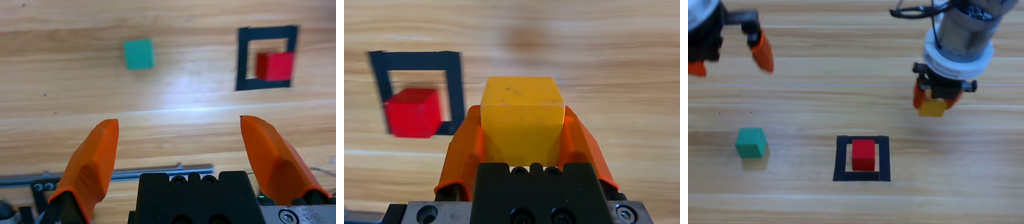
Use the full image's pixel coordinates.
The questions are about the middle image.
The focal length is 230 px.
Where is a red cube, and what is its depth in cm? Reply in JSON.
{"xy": [410, 112], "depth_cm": 22.1}
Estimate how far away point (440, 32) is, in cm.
22.8
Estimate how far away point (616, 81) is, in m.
0.236
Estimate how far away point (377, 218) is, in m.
0.341
